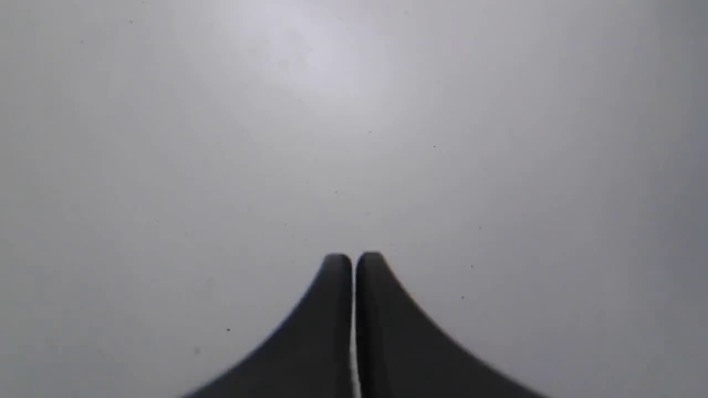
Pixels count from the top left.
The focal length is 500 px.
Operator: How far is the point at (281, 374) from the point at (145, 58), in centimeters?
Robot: About 18.8 centimeters.
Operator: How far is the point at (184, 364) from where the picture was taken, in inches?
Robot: About 8.3 inches.
